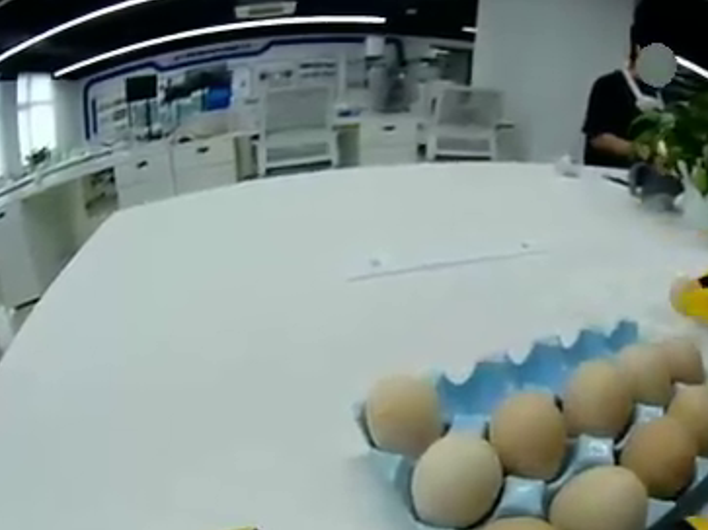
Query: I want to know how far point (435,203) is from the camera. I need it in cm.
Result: about 69.4 centimetres
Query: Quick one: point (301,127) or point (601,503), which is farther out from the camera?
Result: point (301,127)
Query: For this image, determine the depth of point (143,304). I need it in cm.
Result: about 43.5 centimetres
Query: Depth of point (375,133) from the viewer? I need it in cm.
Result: about 256.9 centimetres
